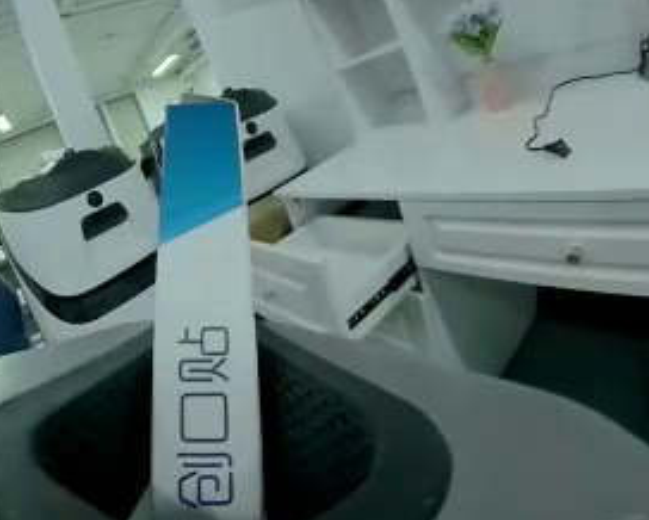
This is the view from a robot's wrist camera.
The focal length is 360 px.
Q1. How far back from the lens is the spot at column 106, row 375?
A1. 7.1 cm.

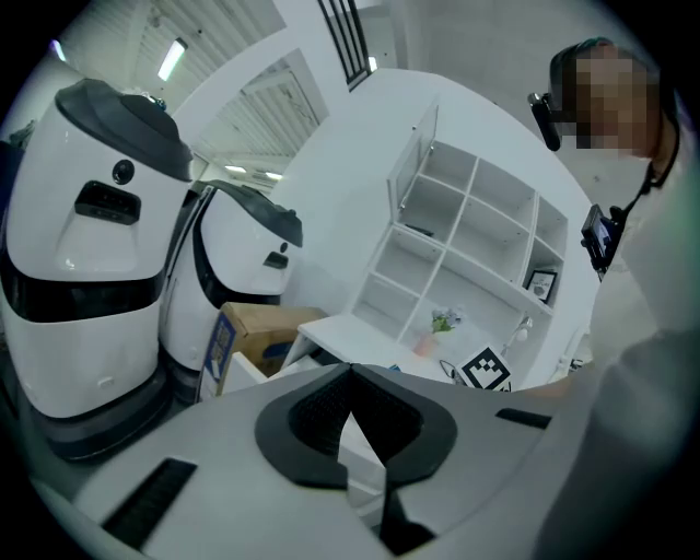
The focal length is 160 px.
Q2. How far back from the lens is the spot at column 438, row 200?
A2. 82.6 cm.

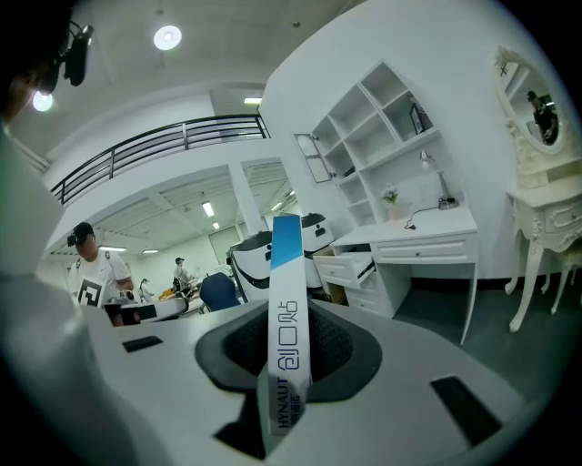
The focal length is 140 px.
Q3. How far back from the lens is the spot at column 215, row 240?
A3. 444.4 cm.

